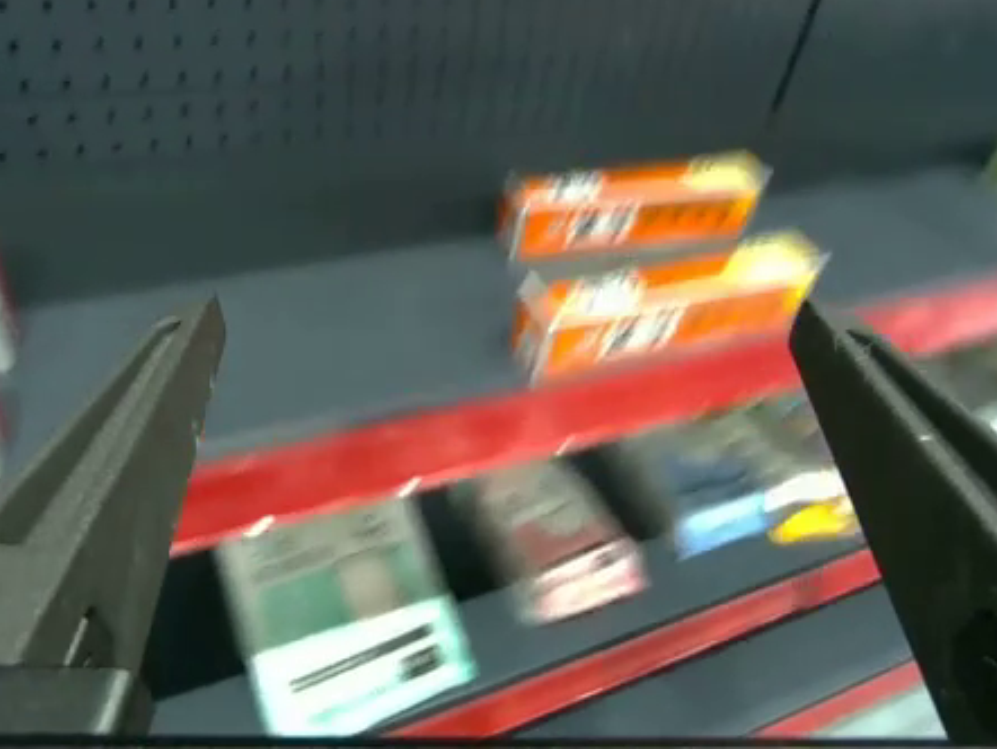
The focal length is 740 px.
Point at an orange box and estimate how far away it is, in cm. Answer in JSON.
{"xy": [666, 204], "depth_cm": 50.5}
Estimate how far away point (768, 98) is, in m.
0.737
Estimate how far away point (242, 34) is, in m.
0.520
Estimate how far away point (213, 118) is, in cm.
54.0
